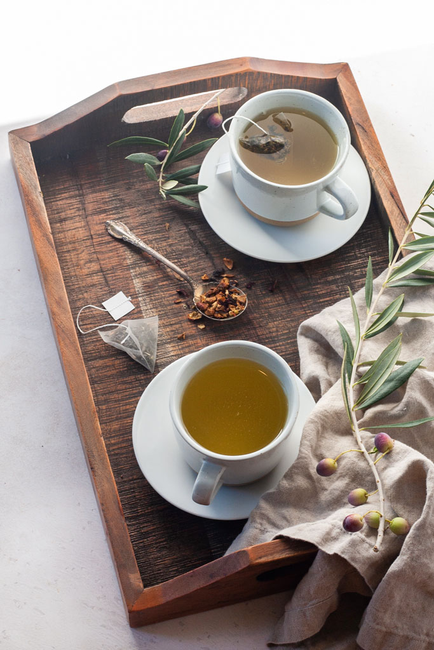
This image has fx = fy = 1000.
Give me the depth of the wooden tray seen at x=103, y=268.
83 cm
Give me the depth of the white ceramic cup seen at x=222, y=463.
69 cm
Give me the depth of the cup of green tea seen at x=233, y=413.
74 cm
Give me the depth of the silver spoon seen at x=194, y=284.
83 cm
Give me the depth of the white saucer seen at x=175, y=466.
75 cm
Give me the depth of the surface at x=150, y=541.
75 cm
